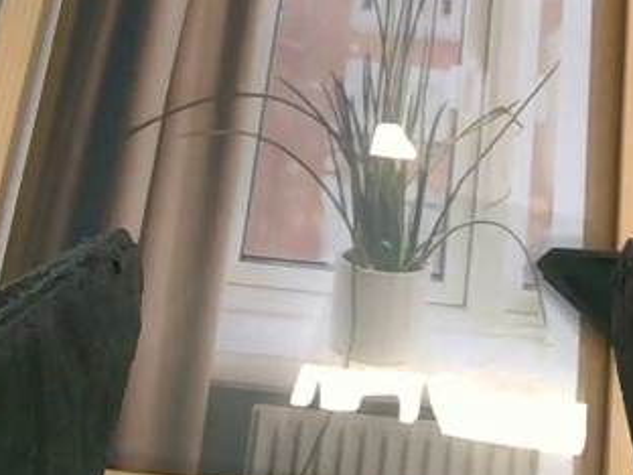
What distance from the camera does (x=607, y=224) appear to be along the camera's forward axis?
1.368ft

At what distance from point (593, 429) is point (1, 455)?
34.4 cm

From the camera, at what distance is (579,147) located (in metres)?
0.42

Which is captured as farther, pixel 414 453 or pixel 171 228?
pixel 171 228

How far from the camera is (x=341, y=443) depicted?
0.41 meters

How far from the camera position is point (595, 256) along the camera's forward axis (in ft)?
1.32

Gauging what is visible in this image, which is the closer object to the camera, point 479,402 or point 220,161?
point 479,402

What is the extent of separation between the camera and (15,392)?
0.11 metres

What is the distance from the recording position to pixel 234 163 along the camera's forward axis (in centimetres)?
43.8

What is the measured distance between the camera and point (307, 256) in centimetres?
42.9

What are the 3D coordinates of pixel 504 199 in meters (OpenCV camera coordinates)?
(0.093, -0.019, 0.424)

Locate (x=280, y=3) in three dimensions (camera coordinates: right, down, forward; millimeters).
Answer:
(-18, -123, 453)

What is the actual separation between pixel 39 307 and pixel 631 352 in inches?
3.36

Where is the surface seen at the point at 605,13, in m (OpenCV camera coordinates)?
(0.154, -0.118, 0.443)

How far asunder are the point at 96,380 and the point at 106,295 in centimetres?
1.2

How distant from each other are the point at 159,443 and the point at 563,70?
267mm

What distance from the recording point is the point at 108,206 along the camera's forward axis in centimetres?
43.7

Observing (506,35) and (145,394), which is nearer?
(145,394)

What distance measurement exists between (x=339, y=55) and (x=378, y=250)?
104mm

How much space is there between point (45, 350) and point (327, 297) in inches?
12.22

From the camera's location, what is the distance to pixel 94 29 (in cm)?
45.1
